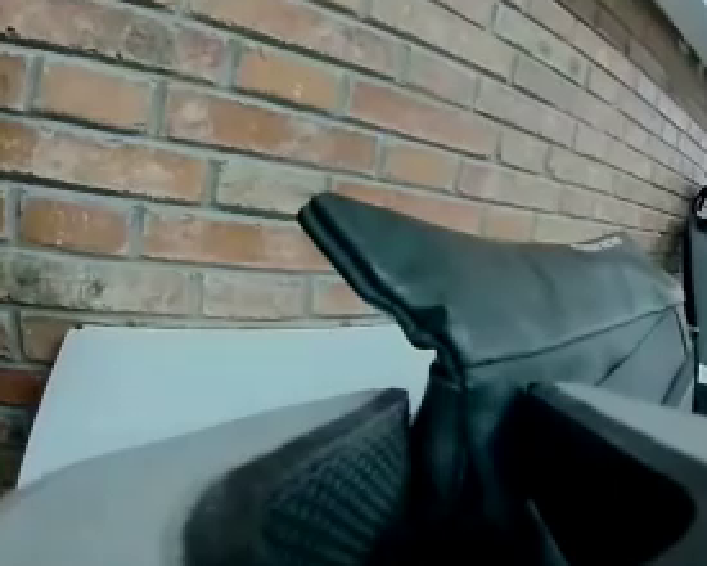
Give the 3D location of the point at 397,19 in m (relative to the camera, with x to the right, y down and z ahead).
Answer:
(0.035, -0.300, 0.382)

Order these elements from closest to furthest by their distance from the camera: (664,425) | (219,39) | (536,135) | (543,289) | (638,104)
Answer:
1. (664,425)
2. (543,289)
3. (219,39)
4. (536,135)
5. (638,104)

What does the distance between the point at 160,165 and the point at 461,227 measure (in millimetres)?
376

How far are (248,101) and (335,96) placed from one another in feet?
0.30

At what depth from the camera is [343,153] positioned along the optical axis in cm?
42.2

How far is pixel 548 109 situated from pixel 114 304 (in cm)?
62.9

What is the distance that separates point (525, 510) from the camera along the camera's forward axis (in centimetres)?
9.2

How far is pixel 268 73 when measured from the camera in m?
0.36

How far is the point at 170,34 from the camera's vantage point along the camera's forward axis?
12.47 inches

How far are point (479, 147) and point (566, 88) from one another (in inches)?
8.57

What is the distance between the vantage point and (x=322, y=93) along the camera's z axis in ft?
1.28

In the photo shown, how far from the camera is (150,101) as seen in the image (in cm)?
33.5

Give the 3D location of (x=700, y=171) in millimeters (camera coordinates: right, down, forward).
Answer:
(1037, -308, 830)

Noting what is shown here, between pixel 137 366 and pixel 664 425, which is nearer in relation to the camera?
pixel 664 425

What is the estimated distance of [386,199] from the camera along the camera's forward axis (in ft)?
1.52

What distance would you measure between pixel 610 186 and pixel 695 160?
511 mm

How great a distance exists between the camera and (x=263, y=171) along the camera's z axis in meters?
0.40

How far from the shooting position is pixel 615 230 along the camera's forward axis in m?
0.70

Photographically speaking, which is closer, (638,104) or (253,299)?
(253,299)

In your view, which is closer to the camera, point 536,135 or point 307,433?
point 307,433

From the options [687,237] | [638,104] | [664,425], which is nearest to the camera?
[664,425]

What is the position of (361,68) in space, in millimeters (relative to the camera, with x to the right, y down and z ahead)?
(-1, -234, 391)

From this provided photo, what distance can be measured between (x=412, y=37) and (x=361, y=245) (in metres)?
0.41
